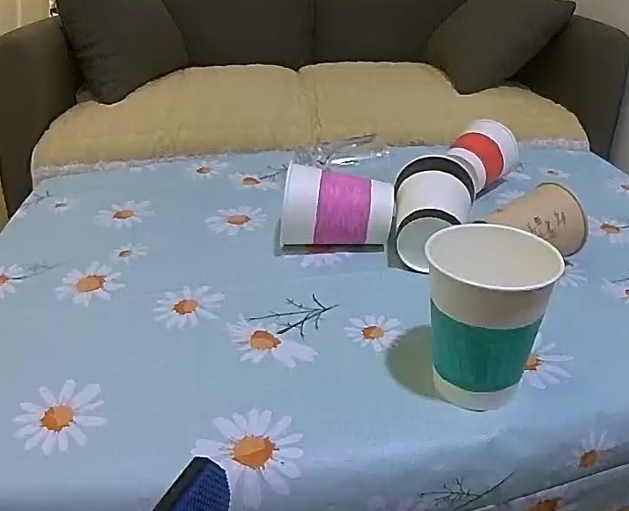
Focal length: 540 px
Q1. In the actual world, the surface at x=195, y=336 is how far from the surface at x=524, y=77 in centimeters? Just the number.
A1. 115.5

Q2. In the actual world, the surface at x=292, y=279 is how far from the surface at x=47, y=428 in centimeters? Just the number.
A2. 22.1

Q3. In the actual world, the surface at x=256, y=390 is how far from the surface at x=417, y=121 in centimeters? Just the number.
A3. 81.4

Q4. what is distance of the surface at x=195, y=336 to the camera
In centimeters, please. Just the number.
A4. 37.3

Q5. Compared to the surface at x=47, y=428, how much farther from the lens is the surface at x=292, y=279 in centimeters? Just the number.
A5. 13.8

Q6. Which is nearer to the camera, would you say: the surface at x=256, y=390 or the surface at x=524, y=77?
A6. surface at x=256, y=390

